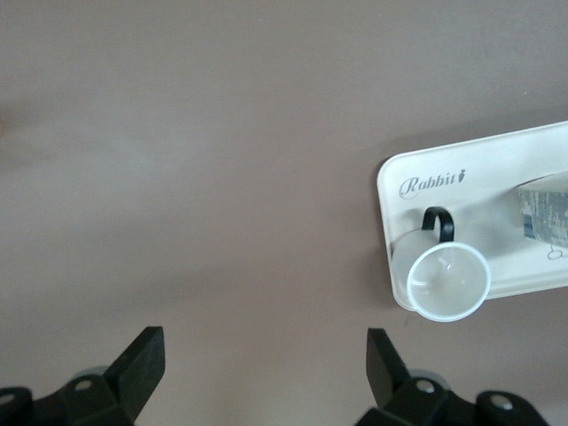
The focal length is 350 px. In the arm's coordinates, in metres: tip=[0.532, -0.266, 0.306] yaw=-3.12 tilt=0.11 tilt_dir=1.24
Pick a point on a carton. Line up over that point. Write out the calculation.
Carton: at (543, 213)
Going straight down, the gripper lands at: (287, 219)
Error right in the image ≈ 0.300 m
Error up in the image ≈ 0.014 m
Image right, in the arm's axes = (cos(yaw), sin(yaw)) = (cos(-3.12), sin(-3.12)) = (-1.000, -0.022)
Image up, in the arm's axes = (-sin(yaw), cos(yaw)) = (0.022, -1.000)
Move = error right · image right + error up · image up = 0.300 · (-1.000, -0.022) + 0.014 · (0.022, -1.000) = (-0.300, -0.021) m
Target = tip + move = (0.532, -0.266) + (-0.300, -0.021) = (0.232, -0.287) m
Distance to move = √((-0.300)² + (-0.021)²) = 0.301 m
Already lined up (within 0.02 m)? 0.301 ≥ 0.02, so no
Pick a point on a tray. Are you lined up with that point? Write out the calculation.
Tray: at (417, 177)
Going straight down, the gripper lands at: (287, 219)
Error right in the image ≈ 0.172 m
Error up in the image ≈ 0.054 m
Image right, in the arm's axes = (cos(yaw), sin(yaw)) = (cos(-3.12), sin(-3.12)) = (-1.000, -0.022)
Image up, in the arm's axes = (-sin(yaw), cos(yaw)) = (0.022, -1.000)
Move = error right · image right + error up · image up = 0.172 · (-1.000, -0.022) + 0.054 · (0.022, -1.000) = (-0.171, -0.058) m
Target = tip + move = (0.532, -0.266) + (-0.171, -0.058) = (0.361, -0.324) m
Distance to move = √((-0.171)² + (-0.058)²) = 0.181 m
Lined up (within 0.02 m)? 0.181 ≥ 0.02, so no
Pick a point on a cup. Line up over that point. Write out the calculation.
Cup: at (448, 282)
Going straight down, the gripper lands at: (287, 219)
Error right in the image ≈ 0.218 m
Error up in the image ≈ -0.090 m
Image right, in the arm's axes = (cos(yaw), sin(yaw)) = (cos(-3.12), sin(-3.12)) = (-1.000, -0.022)
Image up, in the arm's axes = (-sin(yaw), cos(yaw)) = (0.022, -1.000)
Move = error right · image right + error up · image up = 0.218 · (-1.000, -0.022) + (-0.090) · (0.022, -1.000) = (-0.220, 0.085) m
Target = tip + move = (0.532, -0.266) + (-0.220, 0.085) = (0.312, -0.181) m
Distance to move = √((-0.220)² + 0.085²) = 0.236 m
Already lined up (within 0.02 m)? 0.236 ≥ 0.02, so no
